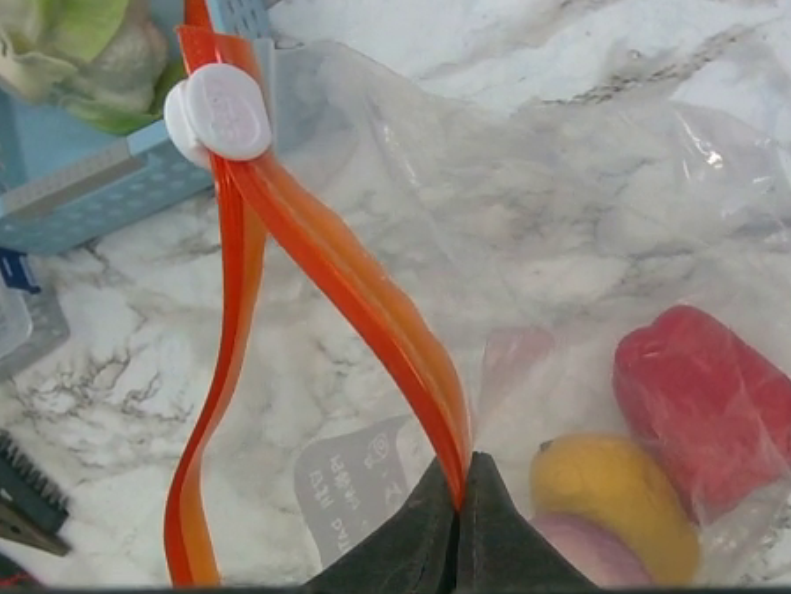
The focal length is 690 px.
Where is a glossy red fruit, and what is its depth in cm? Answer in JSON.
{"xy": [723, 418], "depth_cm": 29.8}
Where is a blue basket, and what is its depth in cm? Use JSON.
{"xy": [76, 193], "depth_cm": 36.0}
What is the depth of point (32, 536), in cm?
42.6
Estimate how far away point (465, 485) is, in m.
0.122
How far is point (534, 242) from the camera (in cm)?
37.2
